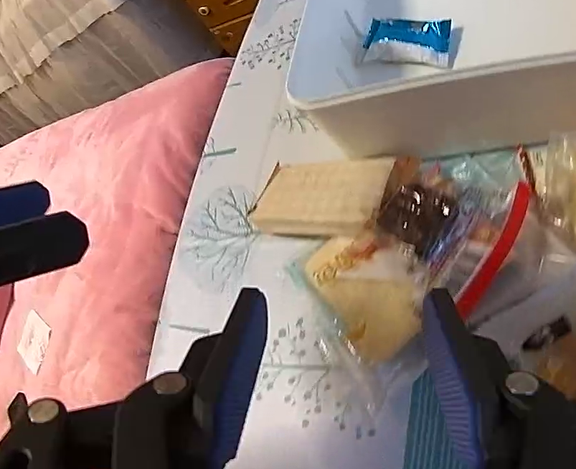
The camera is separated from pixel x=61, y=104 by 170 cm.
Measured in 3D, the distance from pixel x=302, y=38 to pixel x=75, y=73 is 159 cm.
Seen from the camera, pixel x=395, y=406 lies at a depth of 24 cm.
Measured from the camera, the farther of pixel x=69, y=98 and pixel x=361, y=423 is pixel x=69, y=98.
Pixel x=302, y=38 lies at roughly 29 cm from the camera.
Comparing pixel x=75, y=73 and pixel x=60, y=22, the smaller distance from the camera belongs to pixel x=60, y=22.
